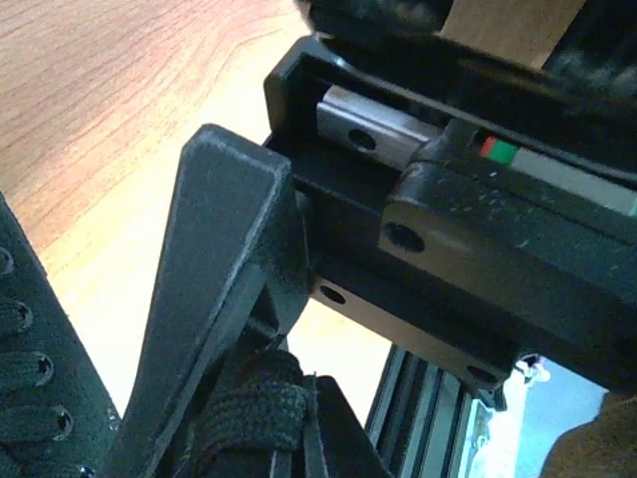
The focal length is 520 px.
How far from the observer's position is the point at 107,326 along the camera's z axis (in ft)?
0.697

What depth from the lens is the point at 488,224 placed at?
8.0 centimetres

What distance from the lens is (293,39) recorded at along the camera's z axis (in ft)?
1.167

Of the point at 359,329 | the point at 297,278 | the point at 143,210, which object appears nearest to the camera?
the point at 297,278

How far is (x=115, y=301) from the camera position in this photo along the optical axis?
8.57 inches

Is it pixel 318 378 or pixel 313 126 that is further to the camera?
pixel 313 126

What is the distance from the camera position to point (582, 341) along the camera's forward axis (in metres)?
0.087

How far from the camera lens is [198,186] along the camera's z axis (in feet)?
0.282

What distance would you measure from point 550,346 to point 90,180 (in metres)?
0.191

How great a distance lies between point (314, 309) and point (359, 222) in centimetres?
20.1

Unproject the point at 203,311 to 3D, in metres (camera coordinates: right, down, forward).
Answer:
(-0.018, 0.012, 0.084)

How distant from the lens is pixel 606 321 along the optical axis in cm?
8.0

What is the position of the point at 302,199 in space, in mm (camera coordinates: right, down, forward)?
(-3, -8, 109)

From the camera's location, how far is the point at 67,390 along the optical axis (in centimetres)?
14.6

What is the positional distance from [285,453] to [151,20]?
259mm

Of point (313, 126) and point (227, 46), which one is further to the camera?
point (227, 46)

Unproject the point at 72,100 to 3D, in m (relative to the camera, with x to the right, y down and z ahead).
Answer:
(-0.109, -0.061, 0.224)

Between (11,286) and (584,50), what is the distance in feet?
0.501

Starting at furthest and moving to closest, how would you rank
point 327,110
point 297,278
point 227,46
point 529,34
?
point 227,46 → point 297,278 → point 327,110 → point 529,34

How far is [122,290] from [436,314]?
149mm

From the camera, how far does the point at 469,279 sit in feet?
0.297

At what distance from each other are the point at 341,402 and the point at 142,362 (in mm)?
33

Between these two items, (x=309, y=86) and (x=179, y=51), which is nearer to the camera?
(x=309, y=86)
